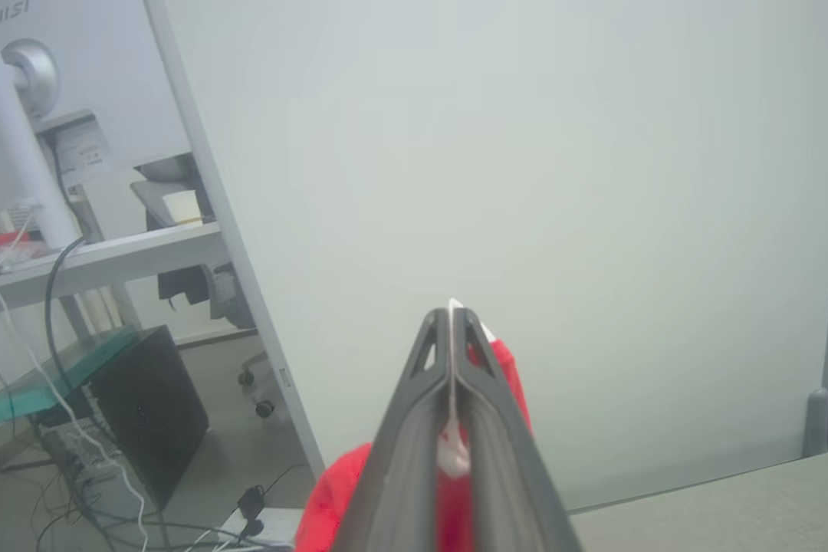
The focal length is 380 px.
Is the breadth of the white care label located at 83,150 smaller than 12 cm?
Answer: Yes.
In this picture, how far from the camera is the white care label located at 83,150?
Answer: 51.4 cm.
